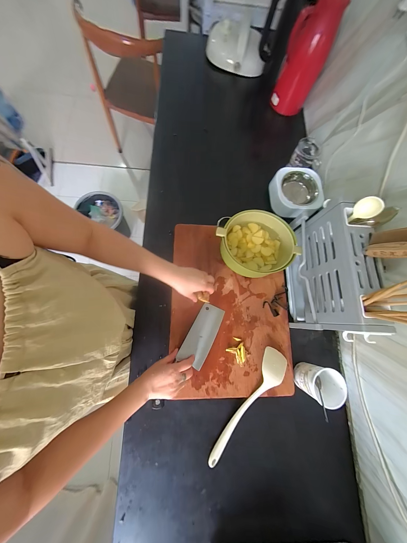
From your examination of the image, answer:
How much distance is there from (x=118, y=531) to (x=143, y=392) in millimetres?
346

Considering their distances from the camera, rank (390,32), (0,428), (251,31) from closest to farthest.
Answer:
(0,428) < (390,32) < (251,31)

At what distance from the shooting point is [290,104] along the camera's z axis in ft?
2.55

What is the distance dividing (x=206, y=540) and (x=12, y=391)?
23.55 inches

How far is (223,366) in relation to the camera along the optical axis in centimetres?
51.6

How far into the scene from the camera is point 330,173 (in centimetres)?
63.3

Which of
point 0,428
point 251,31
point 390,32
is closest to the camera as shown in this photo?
point 0,428

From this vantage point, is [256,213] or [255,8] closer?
[256,213]

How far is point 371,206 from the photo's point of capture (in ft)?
1.36

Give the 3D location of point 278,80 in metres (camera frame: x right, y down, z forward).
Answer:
(0.287, -0.733, 0.732)

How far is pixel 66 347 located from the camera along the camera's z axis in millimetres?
228

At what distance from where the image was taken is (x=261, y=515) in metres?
0.46

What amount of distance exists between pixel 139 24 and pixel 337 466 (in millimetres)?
2474

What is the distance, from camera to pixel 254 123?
0.87 meters

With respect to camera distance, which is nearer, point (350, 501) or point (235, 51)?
point (350, 501)

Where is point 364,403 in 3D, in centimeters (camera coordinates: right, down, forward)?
(41.8, 34.0, 49.2)

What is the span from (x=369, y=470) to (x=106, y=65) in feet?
5.79

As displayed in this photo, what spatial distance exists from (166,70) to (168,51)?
0.195 ft

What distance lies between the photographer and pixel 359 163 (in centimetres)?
54.3

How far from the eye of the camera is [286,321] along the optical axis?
21.89 inches

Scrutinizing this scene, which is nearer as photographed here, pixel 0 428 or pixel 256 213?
pixel 0 428

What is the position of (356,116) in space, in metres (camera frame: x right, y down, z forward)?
(0.438, -0.444, 0.545)

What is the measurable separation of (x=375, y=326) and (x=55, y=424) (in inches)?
21.66
